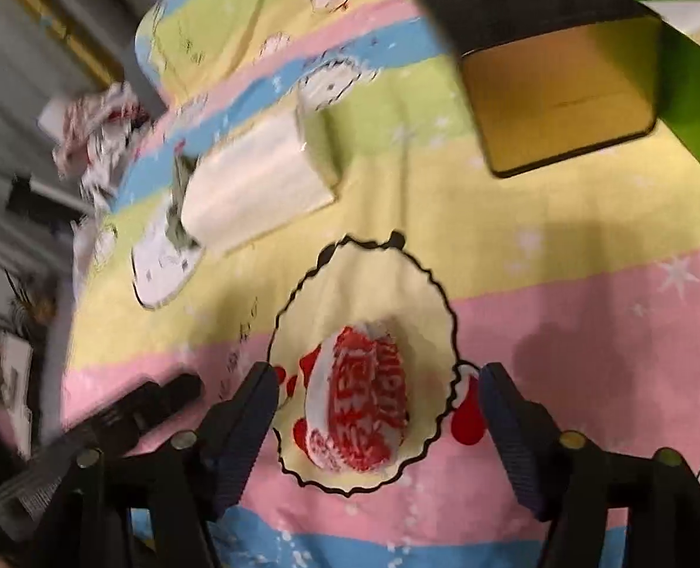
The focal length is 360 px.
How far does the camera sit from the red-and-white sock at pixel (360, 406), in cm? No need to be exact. 13 centimeters
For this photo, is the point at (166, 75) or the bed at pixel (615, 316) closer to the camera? The bed at pixel (615, 316)
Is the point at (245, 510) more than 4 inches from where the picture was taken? Yep
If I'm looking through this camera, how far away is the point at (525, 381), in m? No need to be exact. 0.14 meters
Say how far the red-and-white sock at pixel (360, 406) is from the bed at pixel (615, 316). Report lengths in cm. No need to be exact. 12 centimeters
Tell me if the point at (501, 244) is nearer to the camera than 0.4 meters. Yep
